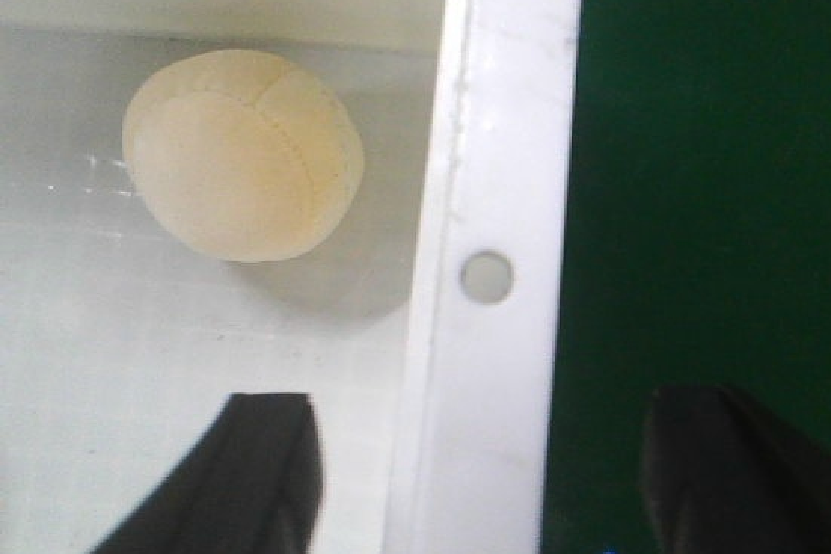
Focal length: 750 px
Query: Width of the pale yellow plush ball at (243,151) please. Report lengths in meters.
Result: The physical width of the pale yellow plush ball at (243,151) comes out to 0.084 m.
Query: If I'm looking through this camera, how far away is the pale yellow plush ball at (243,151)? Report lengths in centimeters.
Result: From where the picture was taken, the pale yellow plush ball at (243,151) is about 24.3 cm away.
